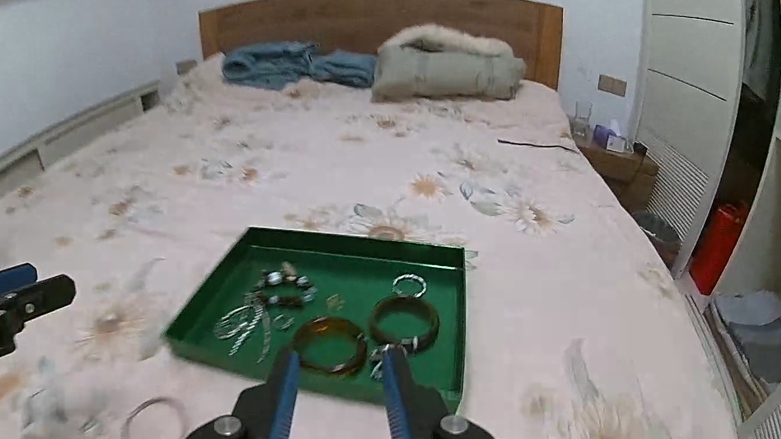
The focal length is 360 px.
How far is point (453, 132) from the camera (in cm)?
91.9
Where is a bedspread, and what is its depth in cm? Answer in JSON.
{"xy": [584, 344], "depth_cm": 32.7}
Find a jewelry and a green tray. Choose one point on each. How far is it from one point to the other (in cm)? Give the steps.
Jewelry: at (323, 326), depth ≈ 37.9 cm
Green tray: at (353, 268), depth ≈ 46.5 cm
Offset across the image ≈ 7.0 cm
Depth offset = 46.5 − 37.9 = 8.6 cm
Straight-line distance = √(offset across the image² + depth offset²) = √(7.0² + 8.6²) = 11.1 cm
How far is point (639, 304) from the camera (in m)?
0.363
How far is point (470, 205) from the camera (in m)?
0.586
